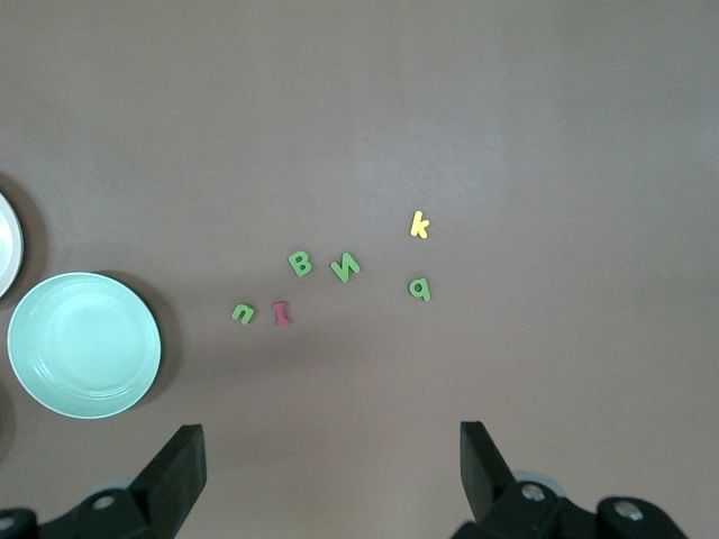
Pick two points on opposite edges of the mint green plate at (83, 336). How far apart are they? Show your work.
Actual size ≈ 19.6 cm
Edges: (84, 273), (84, 418)
Size in the image = 418 - 273 = 145 px
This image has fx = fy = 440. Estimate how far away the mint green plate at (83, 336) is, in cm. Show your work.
Distance from the camera = focal length · actual size / size in the image = 440 · 19.6 / 145 = 59.5 cm
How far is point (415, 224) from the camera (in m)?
0.581
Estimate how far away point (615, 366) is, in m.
0.613
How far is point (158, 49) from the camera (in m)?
0.552
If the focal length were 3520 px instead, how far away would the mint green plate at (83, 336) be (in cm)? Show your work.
Distance from the camera = focal length · actual size / size in the image = 3520 · 19.6 / 145 = 475.8 cm
